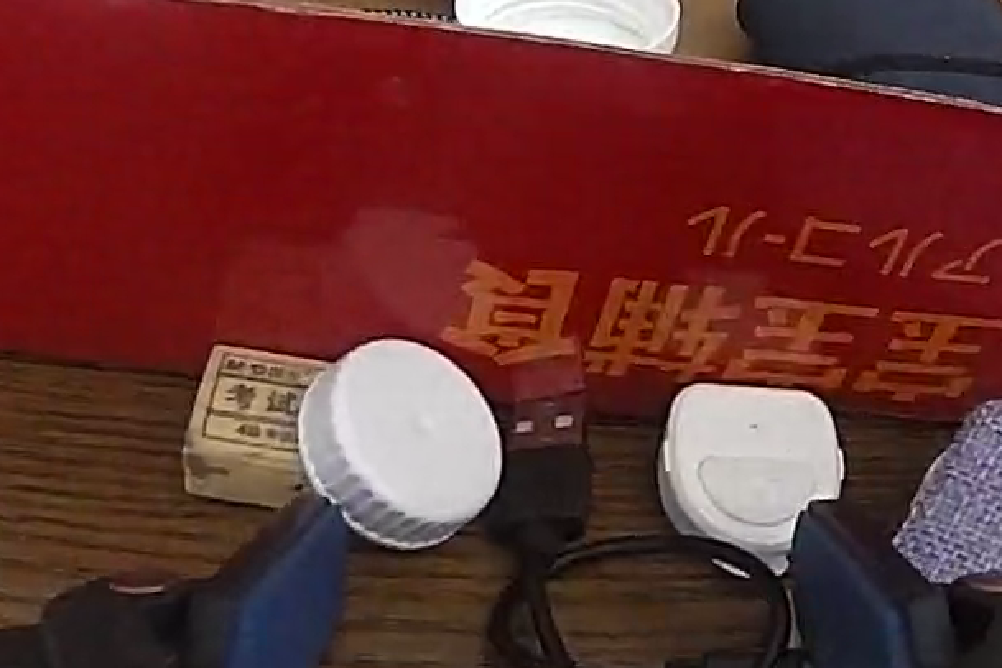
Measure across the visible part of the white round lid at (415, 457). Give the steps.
True span ≈ 2.9 cm
Edges: (330, 368), (473, 518)
Span in the image = √((473 − 330)² + (518 − 368)²) = 207 px
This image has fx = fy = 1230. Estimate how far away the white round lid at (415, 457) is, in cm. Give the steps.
Depth = focal length × true span ÷ span in the image = 1230 × 2.9 ÷ 207 = 17.2 cm
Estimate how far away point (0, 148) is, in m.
0.156
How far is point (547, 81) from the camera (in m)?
0.151
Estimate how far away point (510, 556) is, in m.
0.176
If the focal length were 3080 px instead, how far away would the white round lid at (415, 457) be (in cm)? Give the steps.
Depth = focal length × true span ÷ span in the image = 3080 × 2.9 ÷ 207 = 43.1 cm
